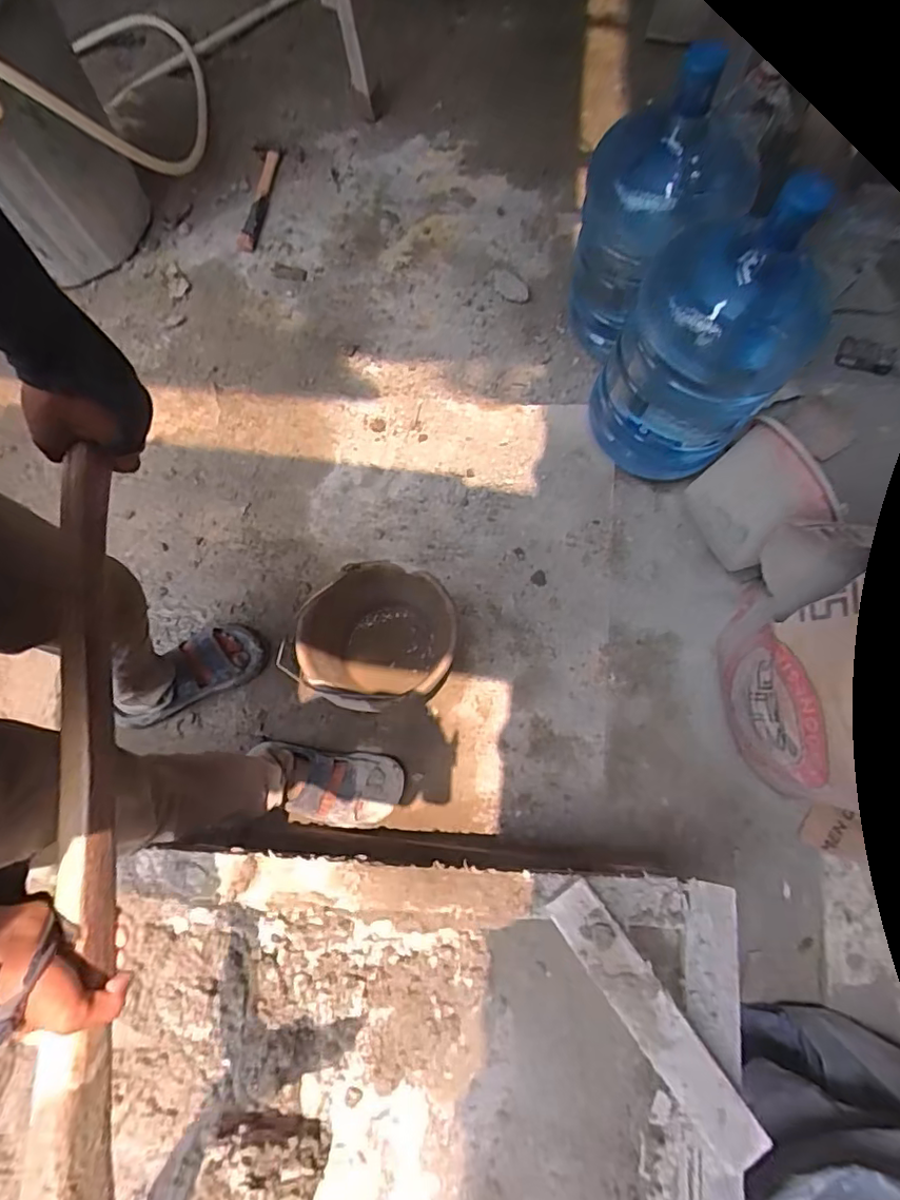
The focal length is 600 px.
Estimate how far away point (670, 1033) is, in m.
0.572
